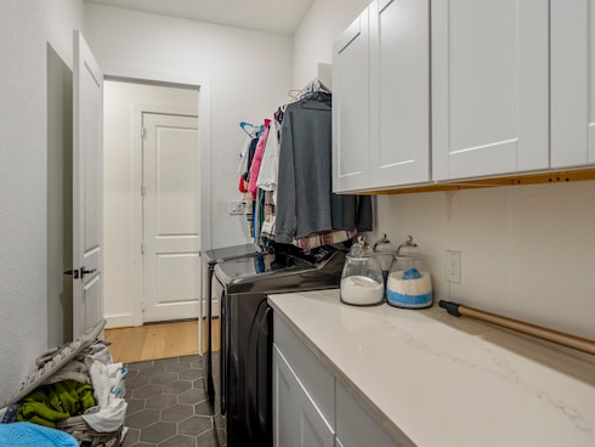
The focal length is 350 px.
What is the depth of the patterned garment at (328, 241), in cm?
173.4
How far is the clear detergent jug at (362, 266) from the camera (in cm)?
141.8
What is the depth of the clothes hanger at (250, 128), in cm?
280.7
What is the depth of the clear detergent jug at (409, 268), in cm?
132.7
